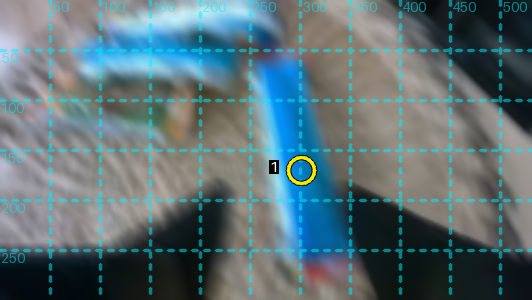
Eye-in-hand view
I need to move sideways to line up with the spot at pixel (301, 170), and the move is 7 mm to the right.
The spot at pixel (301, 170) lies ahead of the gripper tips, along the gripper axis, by 29 mm.
